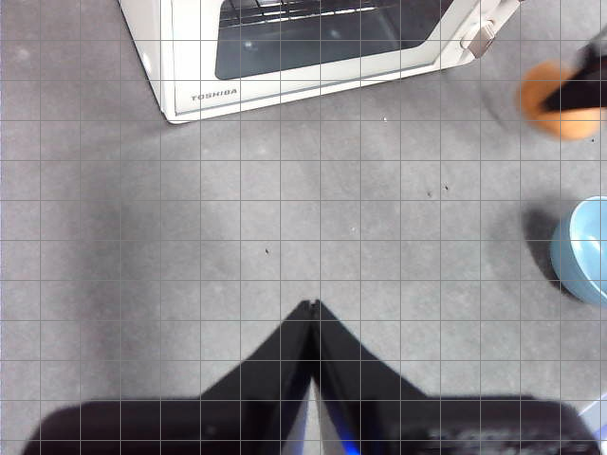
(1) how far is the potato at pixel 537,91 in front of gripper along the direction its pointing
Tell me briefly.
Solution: Looks like 34.7 cm.
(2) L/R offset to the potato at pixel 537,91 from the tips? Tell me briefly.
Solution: Roughly 22.5 cm right for the potato at pixel 537,91.
